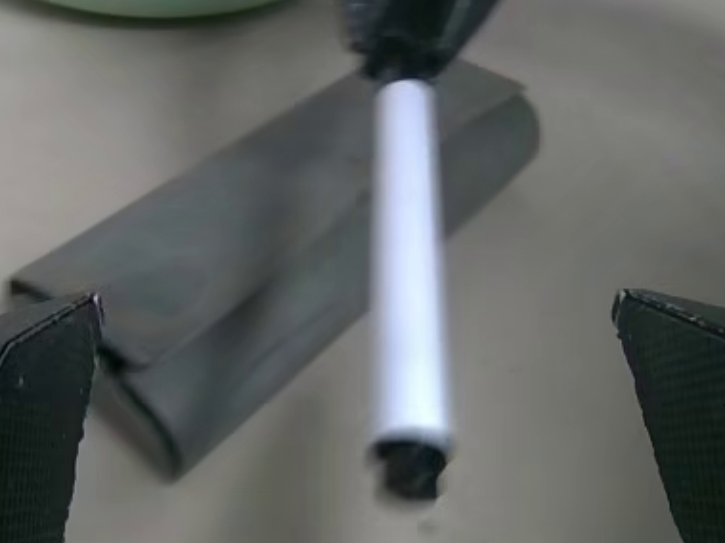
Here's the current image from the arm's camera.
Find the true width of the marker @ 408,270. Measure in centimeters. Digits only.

1.2

